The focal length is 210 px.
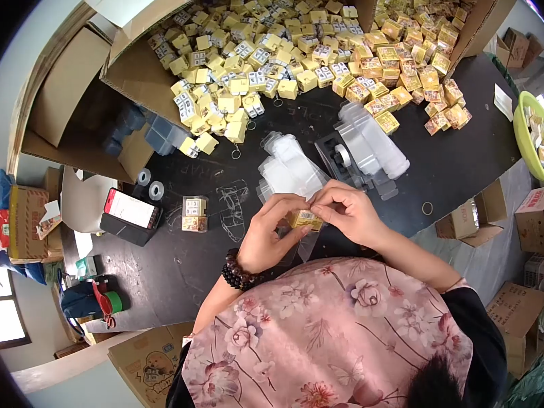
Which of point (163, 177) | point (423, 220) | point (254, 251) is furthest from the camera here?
point (163, 177)

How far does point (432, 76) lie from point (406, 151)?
0.219m

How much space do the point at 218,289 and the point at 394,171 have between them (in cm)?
41.5

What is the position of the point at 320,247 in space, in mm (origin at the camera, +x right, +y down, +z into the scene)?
(107, 97, 450)

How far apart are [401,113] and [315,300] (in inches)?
19.70

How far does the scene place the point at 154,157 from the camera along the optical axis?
2.014 ft

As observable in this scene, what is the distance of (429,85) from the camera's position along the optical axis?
34.0 centimetres

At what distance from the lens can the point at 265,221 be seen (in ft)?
0.947

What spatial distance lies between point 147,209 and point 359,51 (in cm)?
70.4

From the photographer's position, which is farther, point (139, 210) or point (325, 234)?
point (139, 210)

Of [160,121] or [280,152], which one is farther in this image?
[160,121]

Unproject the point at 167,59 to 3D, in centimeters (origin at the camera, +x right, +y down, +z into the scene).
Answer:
(-31.5, -42.3, 44.4)

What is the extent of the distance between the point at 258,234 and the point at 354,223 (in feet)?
0.451

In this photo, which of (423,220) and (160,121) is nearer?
(423,220)

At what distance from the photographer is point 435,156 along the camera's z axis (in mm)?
404

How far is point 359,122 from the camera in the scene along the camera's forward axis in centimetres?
41.6

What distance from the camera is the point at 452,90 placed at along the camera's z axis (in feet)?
1.056

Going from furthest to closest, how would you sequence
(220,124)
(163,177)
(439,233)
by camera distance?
(439,233) > (163,177) > (220,124)

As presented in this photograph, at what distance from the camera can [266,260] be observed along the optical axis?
29.3cm

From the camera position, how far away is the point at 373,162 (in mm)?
405

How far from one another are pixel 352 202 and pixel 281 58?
0.427 meters

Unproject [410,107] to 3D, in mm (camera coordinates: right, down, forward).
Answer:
(370, -266, 428)

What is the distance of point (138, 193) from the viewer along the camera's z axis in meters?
0.495
